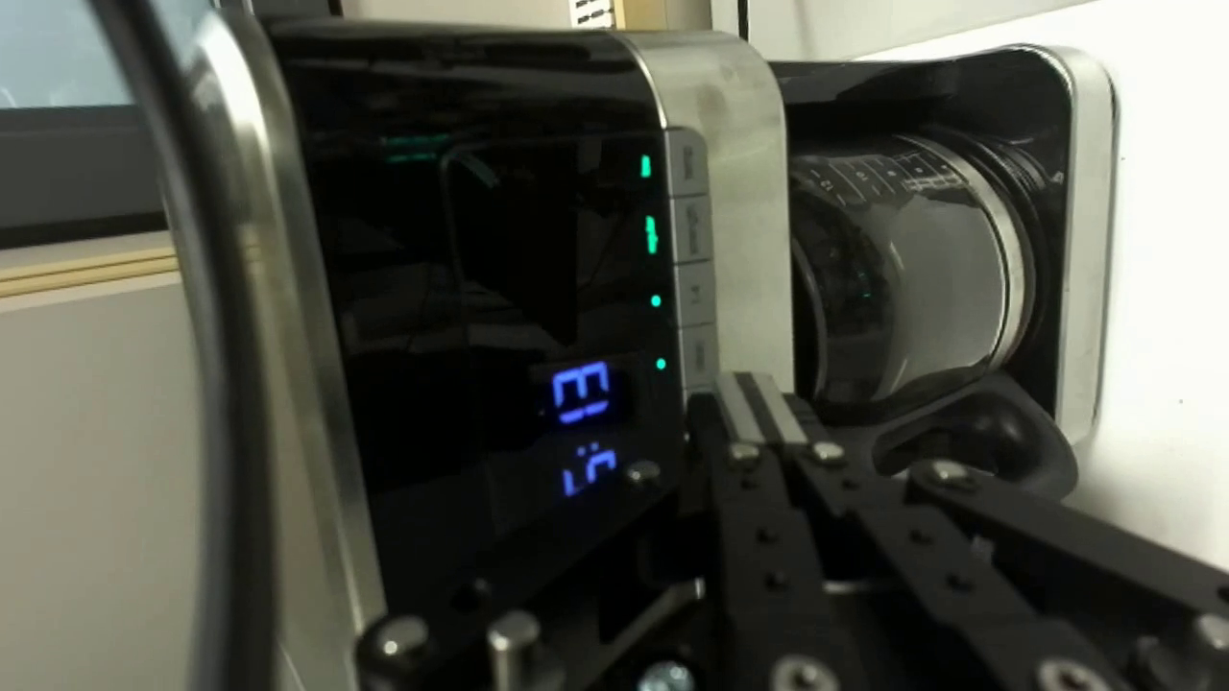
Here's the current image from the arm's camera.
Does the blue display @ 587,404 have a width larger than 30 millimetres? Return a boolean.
false
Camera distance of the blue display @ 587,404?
16.8 centimetres
